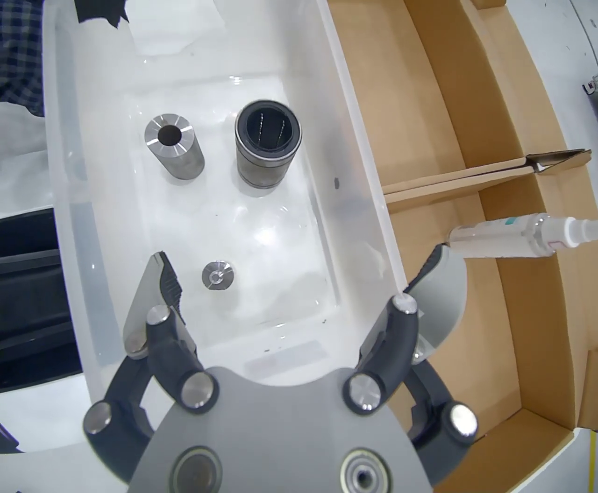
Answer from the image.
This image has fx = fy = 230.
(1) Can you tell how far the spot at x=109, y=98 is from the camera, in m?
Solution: 0.214 m
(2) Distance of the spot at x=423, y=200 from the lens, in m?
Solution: 0.218 m
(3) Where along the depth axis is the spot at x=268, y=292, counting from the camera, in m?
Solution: 0.229 m
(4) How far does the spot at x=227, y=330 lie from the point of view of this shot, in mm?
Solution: 220 mm
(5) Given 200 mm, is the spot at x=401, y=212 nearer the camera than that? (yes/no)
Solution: No
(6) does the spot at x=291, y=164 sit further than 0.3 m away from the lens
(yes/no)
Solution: No
